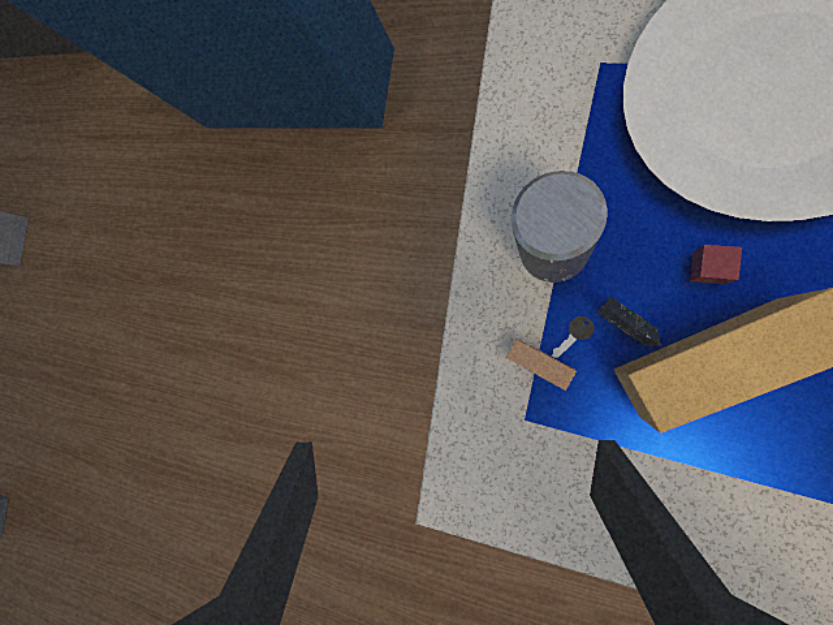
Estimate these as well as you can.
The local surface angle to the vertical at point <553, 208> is 90°.
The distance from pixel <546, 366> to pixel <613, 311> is 8 cm.
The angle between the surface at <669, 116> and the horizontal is 18°.
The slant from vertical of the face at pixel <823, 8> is 72°.
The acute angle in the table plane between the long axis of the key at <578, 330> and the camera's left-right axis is 36°.
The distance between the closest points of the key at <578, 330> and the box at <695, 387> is 4 cm.
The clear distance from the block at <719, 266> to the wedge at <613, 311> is 5 cm.
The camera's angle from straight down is 17°.
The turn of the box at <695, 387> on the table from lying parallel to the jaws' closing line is 25°.
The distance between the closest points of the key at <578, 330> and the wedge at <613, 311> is 1 cm.
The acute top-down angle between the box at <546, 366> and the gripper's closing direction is 30°.
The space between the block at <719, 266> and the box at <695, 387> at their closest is 3 cm.
